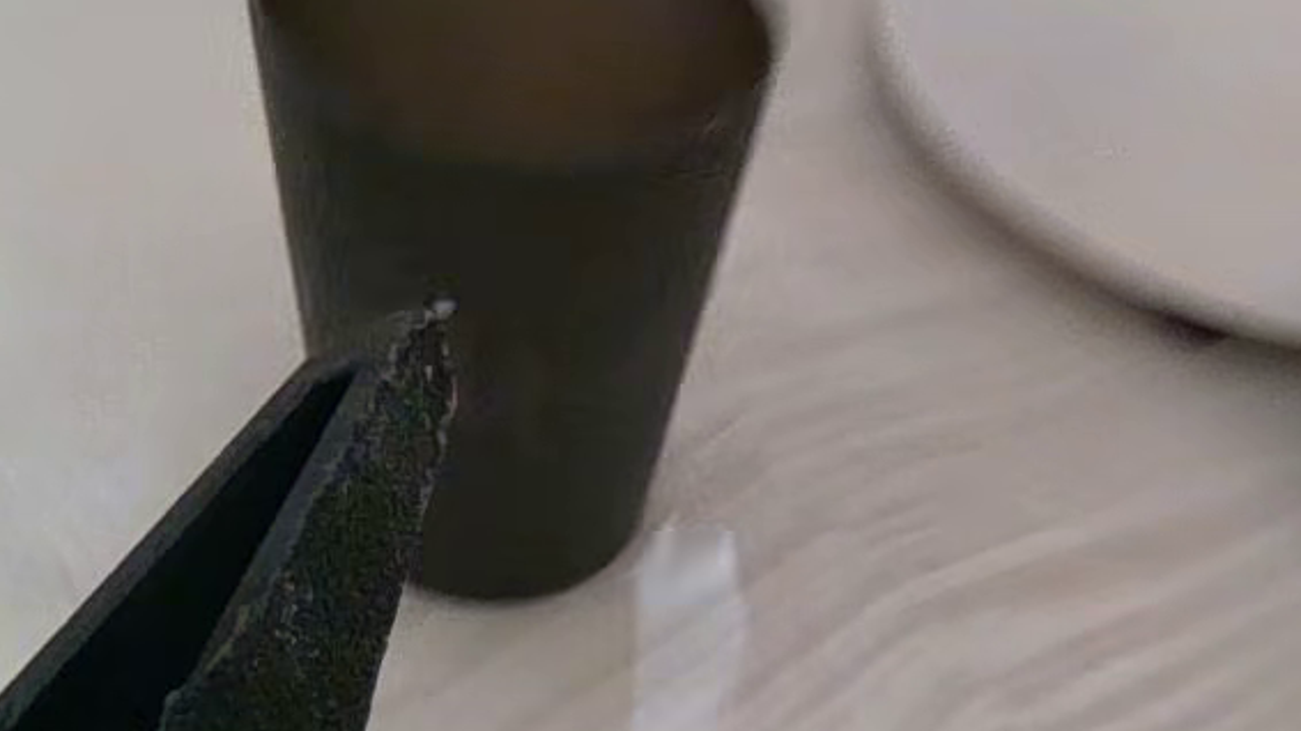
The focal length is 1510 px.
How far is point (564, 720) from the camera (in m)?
0.275
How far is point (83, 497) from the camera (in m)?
0.283
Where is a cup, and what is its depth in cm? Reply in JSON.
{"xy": [509, 219], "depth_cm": 21.2}
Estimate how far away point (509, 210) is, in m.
0.211
